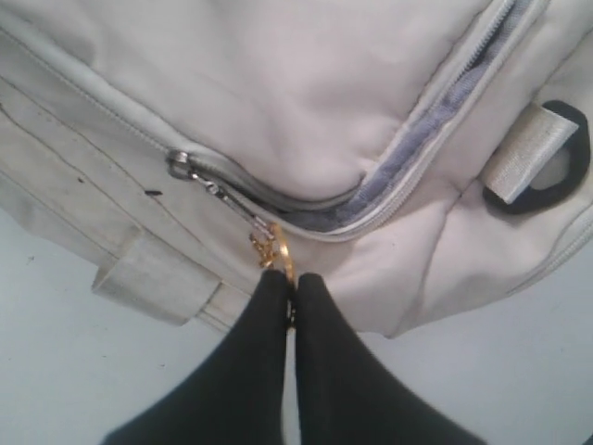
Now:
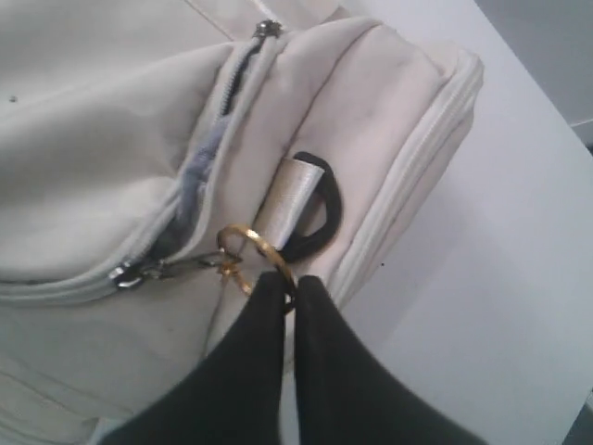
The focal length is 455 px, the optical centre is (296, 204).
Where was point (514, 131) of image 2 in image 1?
out of view
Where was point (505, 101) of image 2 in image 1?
out of view
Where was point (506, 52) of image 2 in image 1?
out of view
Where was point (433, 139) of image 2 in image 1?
out of view
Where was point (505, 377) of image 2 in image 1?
out of view
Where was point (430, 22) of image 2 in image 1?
out of view
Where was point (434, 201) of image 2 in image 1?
hidden
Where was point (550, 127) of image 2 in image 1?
out of view
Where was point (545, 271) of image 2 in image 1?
out of view
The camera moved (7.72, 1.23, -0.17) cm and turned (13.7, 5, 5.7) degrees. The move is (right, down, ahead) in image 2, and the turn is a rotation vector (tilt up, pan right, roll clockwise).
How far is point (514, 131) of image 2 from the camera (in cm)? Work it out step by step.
Match in image 1: out of view, so can't triangulate
Estimated depth ≈ 47.7 cm
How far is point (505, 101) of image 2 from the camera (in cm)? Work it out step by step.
Match in image 1: out of view, so can't triangulate
Estimated depth ≈ 47.7 cm
